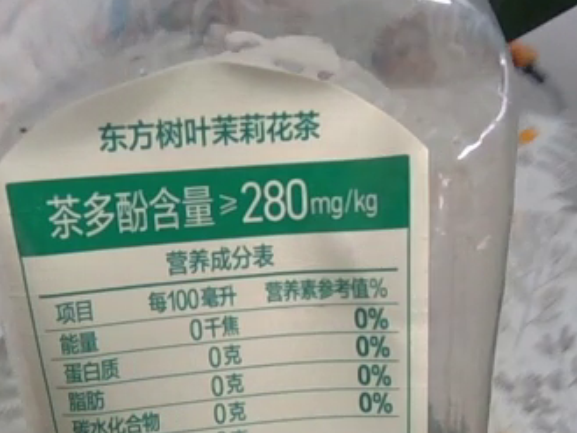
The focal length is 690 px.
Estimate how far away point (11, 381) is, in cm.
54.3
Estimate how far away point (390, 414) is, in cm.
7.4
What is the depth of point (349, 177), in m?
0.067
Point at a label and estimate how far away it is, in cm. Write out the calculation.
Location: (216, 241)
Edges: (28, 400), (427, 400)
Size in pixels = 427 - 28 = 399 px
True size ≈ 4.3 cm
Distance = focal length · true size / size in pixels = 690 · 4.3 / 399 = 7.4 cm
